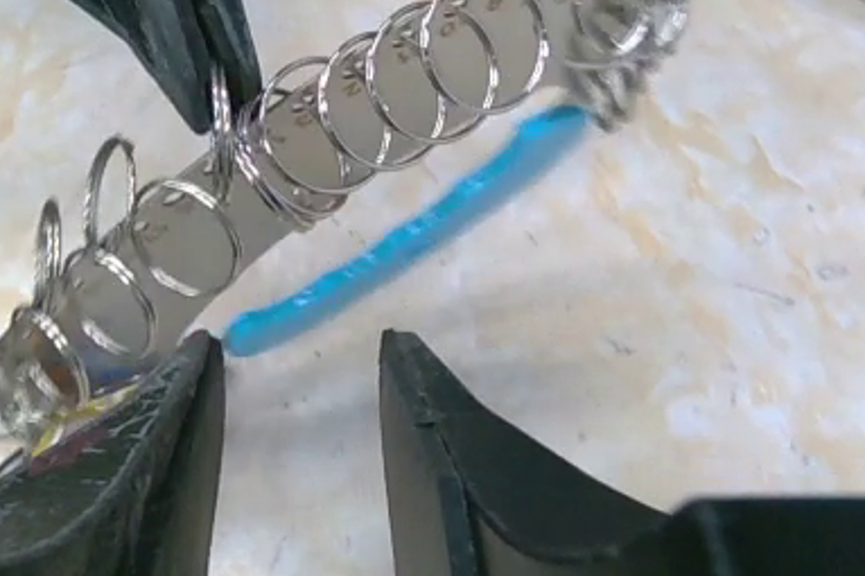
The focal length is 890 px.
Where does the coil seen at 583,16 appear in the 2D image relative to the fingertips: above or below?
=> Above.
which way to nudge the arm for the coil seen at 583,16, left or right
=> Right.
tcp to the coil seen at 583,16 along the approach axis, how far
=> 42 mm.
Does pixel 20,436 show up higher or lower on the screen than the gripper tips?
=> Lower.
